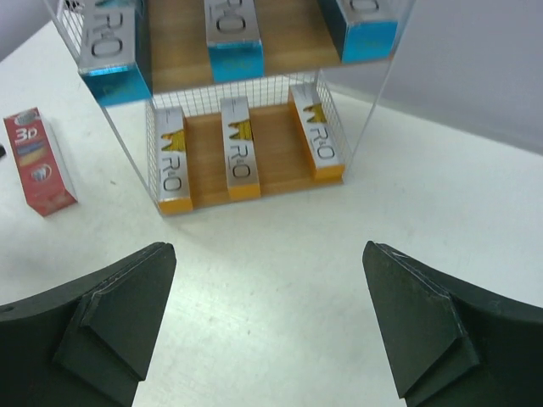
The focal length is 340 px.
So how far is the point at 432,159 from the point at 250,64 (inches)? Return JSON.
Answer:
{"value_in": 16}
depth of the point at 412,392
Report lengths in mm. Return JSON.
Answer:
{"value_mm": 102}
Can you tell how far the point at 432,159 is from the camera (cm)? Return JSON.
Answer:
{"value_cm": 58}
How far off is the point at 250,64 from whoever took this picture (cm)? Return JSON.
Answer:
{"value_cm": 30}
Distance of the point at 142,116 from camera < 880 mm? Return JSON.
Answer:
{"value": true}
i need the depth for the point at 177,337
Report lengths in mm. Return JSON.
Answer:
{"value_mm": 435}
